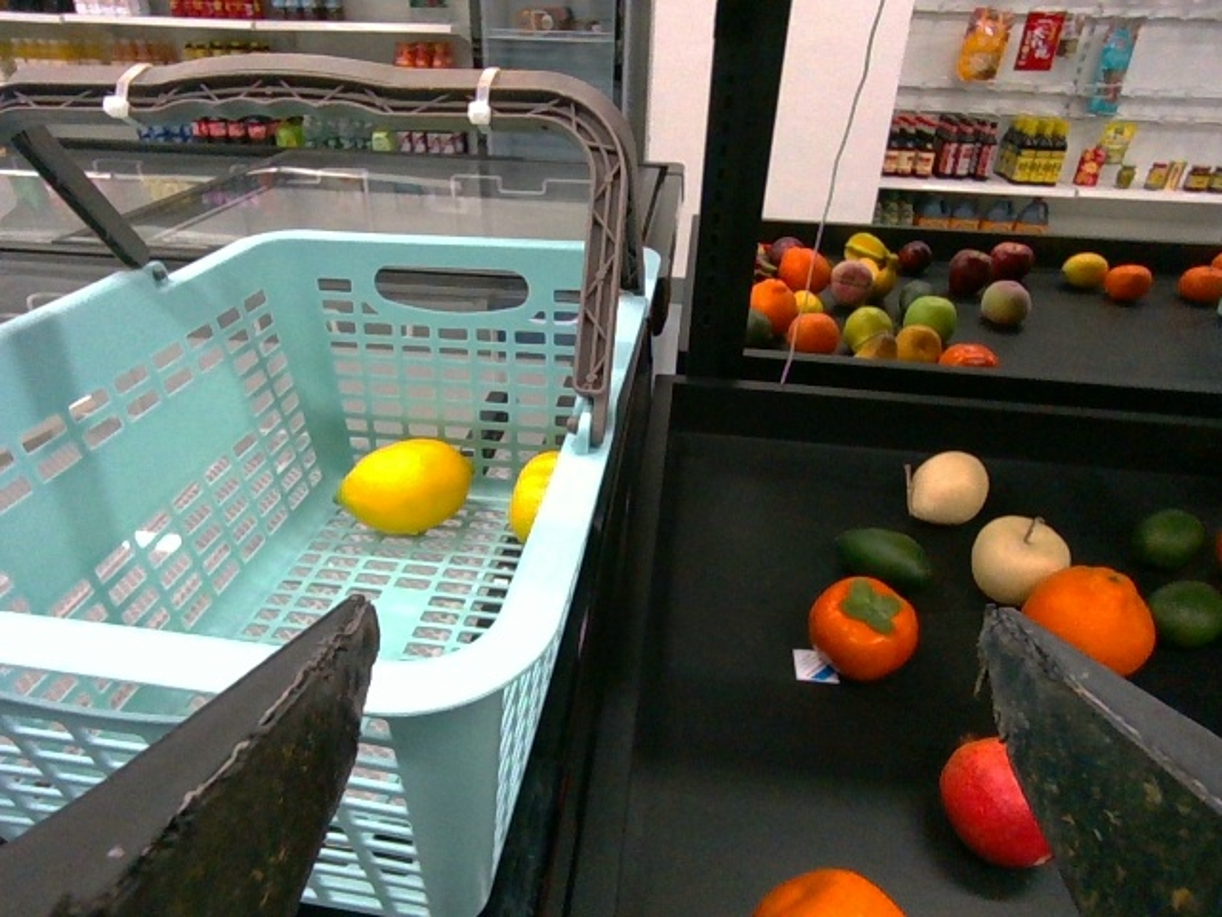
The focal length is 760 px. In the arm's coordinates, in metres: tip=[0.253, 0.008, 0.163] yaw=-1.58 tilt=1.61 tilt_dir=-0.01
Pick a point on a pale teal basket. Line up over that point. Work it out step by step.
Pale teal basket: at (117, 648)
Spot straight below the gripper: below the image
Error right in the image ≈ -0.129 m
Error up in the image ≈ 0.066 m
Image right, in the arm's axes = (cos(yaw), sin(yaw)) = (cos(-1.58), sin(-1.58)) = (-0.009, -1.000)
Image up, in the arm's axes = (-sin(yaw), cos(yaw)) = (1.000, -0.009)
Move = error right * image right + error up * image up = -0.129 * (-0.009, -1.000) + 0.066 * (1.000, -0.009) = (0.067, 0.128) m
New position = tip + move = (0.253, 0.008) + (0.067, 0.128) = (0.320, 0.136) m
Length of the move = sqrt(0.067^2 + 0.128^2) = 0.144 m
Lined up to begin with (within 0.02 m)? 0.144 >= 0.02, so no
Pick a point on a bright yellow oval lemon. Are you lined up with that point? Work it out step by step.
Bright yellow oval lemon: at (405, 486)
Spot straight below the gripper: below the image
Error right in the image ≈ -0.134 m
Error up in the image ≈ 0.354 m
Image right, in the arm's axes = (cos(yaw), sin(yaw)) = (cos(-1.58), sin(-1.58)) = (-0.009, -1.000)
Image up, in the arm's axes = (-sin(yaw), cos(yaw)) = (1.000, -0.009)
Move = error right * image right + error up * image up = -0.134 * (-0.009, -1.000) + 0.354 * (1.000, -0.009) = (0.355, 0.131) m
New position = tip + move = (0.253, 0.008) + (0.355, 0.131) = (0.608, 0.139) m
Length of the move = sqrt(0.355^2 + 0.131^2) = 0.378 m
Lined up (within 0.02 m)? 0.378 >= 0.02, so no
